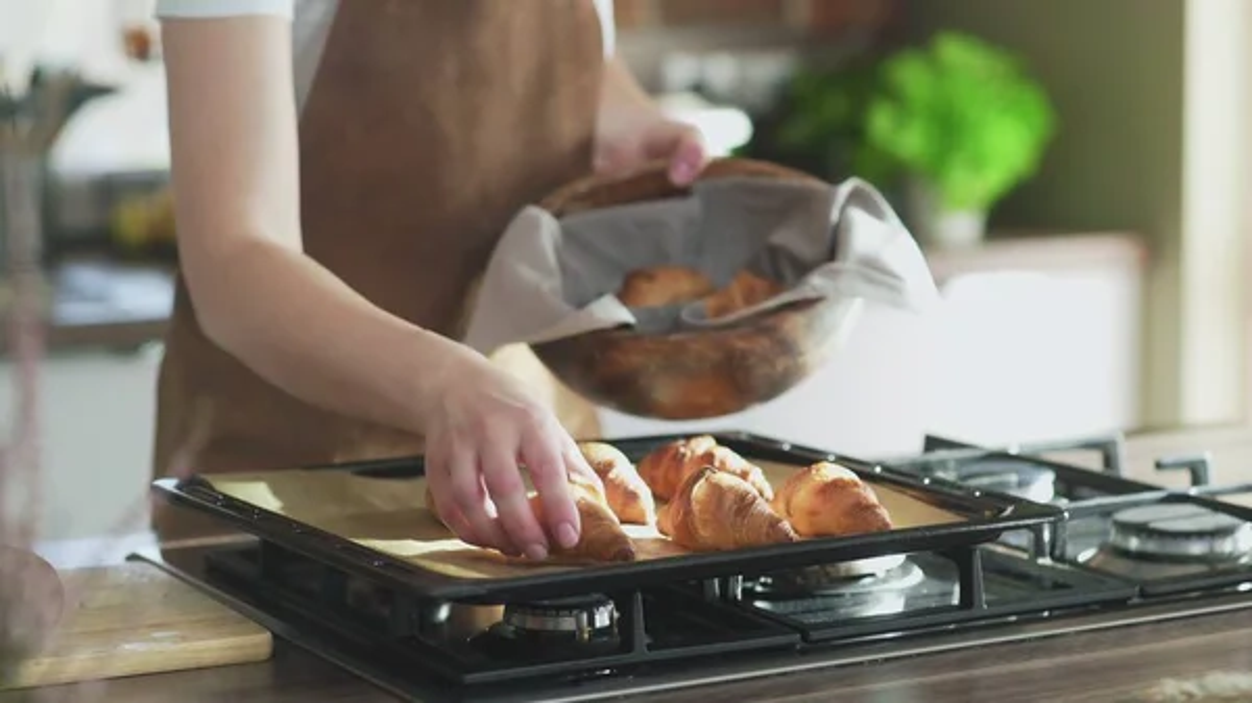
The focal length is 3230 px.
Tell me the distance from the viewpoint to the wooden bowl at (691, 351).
about 1877 mm
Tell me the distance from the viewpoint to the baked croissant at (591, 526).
about 1547 mm
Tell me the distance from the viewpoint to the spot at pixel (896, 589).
about 1627 mm
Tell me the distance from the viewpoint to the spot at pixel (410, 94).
about 2054 mm
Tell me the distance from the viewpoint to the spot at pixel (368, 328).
about 1691 mm
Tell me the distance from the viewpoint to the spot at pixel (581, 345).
about 1907 mm
